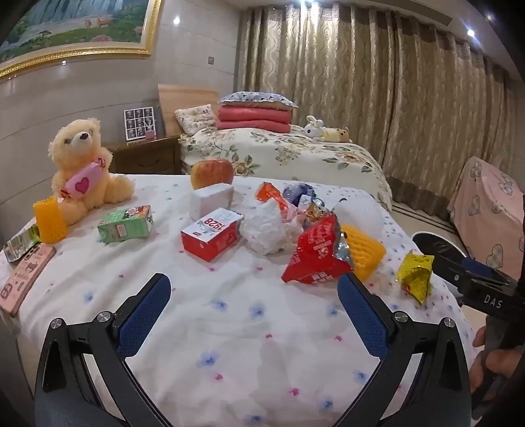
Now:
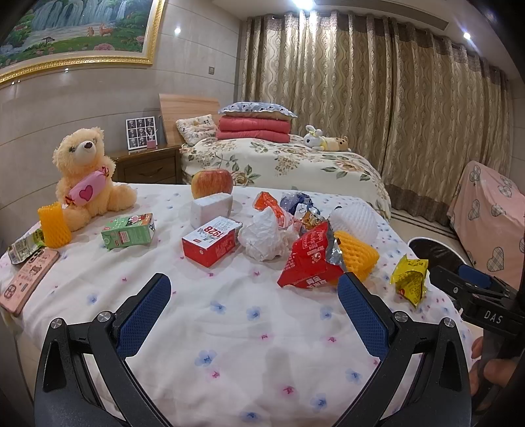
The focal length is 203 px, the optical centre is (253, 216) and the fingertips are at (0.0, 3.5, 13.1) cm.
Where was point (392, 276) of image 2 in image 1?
[398, 272]
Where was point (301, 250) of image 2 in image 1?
[307, 244]
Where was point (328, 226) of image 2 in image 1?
[335, 219]
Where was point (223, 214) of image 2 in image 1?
[224, 206]
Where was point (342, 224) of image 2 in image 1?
[348, 217]
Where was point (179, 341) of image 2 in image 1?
[180, 341]
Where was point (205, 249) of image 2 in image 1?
[206, 243]
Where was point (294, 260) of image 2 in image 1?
[300, 254]
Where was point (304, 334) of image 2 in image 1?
[310, 333]
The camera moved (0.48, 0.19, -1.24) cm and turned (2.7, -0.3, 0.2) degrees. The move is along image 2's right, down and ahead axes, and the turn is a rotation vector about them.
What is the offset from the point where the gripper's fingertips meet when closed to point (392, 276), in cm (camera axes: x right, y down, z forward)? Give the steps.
Same point in image 1: (398, 272)
Lens distortion: too large to triangulate
Depth ≈ 21.0 cm
Right of the camera ≈ 18.2 cm
Down from the camera ≈ 7.9 cm
From the fingertips = (right, down, depth) − fingertips = (18.2, 7.9, 21.0) − (0.0, 3.5, 13.1) = (18.2, 4.4, 7.9) cm
Is that point where the fingertips would close? no
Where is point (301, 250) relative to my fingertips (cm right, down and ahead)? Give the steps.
Same point in image 1: (307, 244)
Lens distortion: small
With the camera's turn undone = (307, 244) rotated by (-2.7, 0.3, -0.2) degrees = (309, 254)
Disparity in x = 309 − 301 = 8 px, too small to triangulate
Depth ≈ 21.1 cm
Right of the camera ≈ 5.2 cm
Down from the camera ≈ 3.7 cm
From the fingertips = (right, down, depth) − fingertips = (5.2, 3.7, 21.1) − (0.0, 3.5, 13.1) = (5.2, 0.2, 8.0) cm
Is that point where the fingertips would close? no
